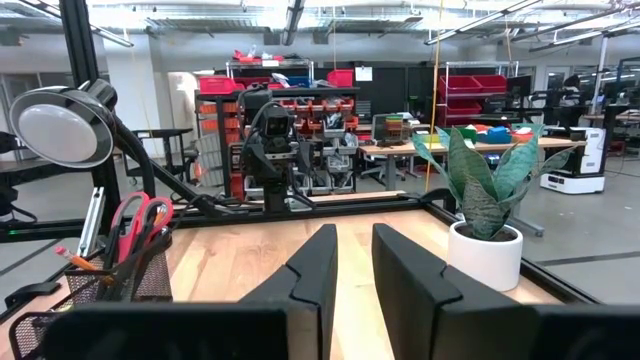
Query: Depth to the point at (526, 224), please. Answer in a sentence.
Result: From the look of it, the point at (526, 224) is 2.68 metres from the camera.
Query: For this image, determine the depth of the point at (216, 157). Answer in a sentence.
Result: The distance between the lens and the point at (216, 157) is 2.63 metres.
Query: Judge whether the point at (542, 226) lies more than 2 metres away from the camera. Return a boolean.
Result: True
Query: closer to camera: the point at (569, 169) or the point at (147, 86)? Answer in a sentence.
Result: In this photo, of the point at (569, 169) and the point at (147, 86), the one closer to the camera is the point at (569, 169).
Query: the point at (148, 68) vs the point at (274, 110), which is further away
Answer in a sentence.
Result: Out of the point at (148, 68) and the point at (274, 110), the one further from the camera is the point at (148, 68).
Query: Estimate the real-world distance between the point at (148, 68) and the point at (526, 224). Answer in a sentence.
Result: The estimated distance from the point at (526, 224) to the point at (148, 68) is 5.04 metres.
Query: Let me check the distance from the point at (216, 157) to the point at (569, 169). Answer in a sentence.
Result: The point at (569, 169) lies at a distance from the point at (216, 157) of about 3.72 metres.
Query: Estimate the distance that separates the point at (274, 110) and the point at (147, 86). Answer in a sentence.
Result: In the real scene, the point at (274, 110) and the point at (147, 86) are separated by 4.88 metres, point to point.
